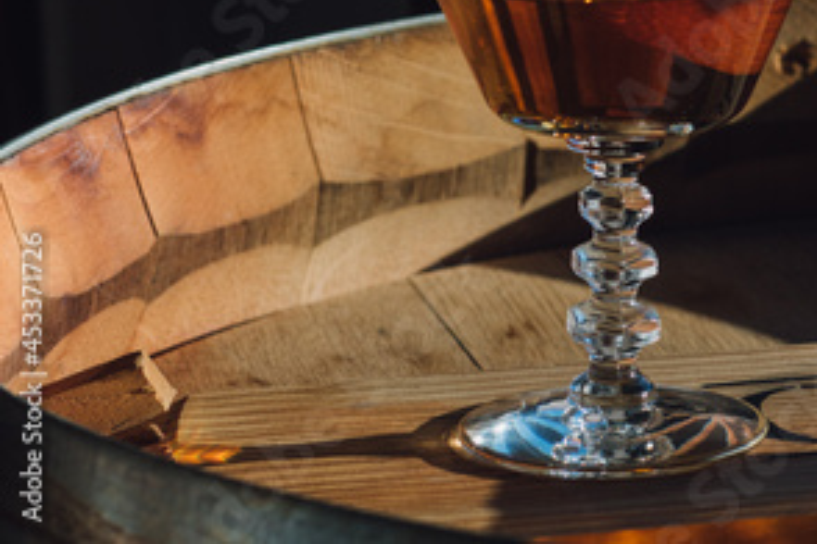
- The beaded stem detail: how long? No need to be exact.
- About 7 cm
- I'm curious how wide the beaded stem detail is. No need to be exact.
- About 2 cm
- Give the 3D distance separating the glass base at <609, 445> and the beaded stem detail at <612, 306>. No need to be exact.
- About 3 cm
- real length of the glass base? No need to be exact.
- About 7 cm
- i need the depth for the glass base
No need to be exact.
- About 73 cm
